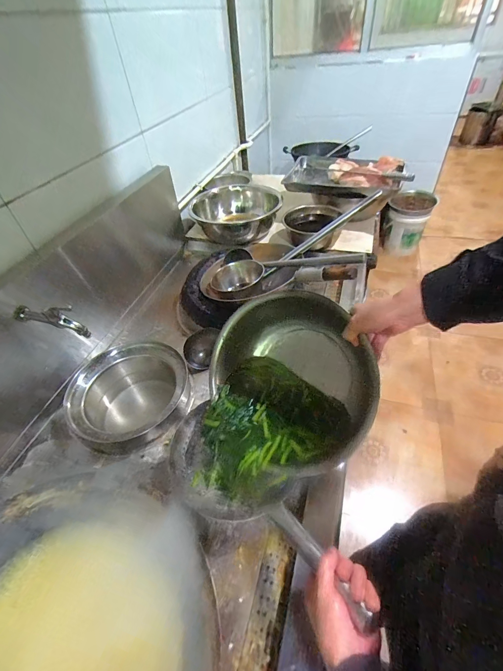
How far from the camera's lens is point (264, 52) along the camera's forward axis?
193.8cm

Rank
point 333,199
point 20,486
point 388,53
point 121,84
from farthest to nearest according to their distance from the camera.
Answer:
point 388,53
point 333,199
point 121,84
point 20,486

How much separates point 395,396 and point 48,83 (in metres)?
1.820

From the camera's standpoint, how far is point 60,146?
1061 mm

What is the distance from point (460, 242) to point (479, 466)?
1.712m

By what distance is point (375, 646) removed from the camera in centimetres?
36.0

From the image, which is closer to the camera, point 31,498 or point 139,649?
point 139,649

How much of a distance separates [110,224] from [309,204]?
2.651 ft

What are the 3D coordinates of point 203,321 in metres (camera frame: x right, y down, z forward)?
(-0.148, -0.043, 0.958)

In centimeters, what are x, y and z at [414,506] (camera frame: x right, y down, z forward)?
(68.4, 71.5, 130.8)

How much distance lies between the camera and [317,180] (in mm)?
1329

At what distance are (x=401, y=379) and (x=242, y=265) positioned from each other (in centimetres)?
110.0

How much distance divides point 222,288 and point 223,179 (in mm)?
851

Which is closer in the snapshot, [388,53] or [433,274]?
[433,274]

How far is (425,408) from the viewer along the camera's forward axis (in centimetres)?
153.7

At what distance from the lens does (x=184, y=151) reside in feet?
5.554

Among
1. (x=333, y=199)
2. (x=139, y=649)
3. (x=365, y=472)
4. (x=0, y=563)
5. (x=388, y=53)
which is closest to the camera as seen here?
(x=139, y=649)

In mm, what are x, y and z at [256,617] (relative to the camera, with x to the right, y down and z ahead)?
(9, 472, 523)

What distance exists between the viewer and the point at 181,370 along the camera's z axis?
33.65 inches

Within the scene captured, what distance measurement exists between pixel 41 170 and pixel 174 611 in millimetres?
1302

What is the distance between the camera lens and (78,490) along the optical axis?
1.748 feet

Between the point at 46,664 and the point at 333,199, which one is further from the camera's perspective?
the point at 333,199

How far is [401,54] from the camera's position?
1.890 m
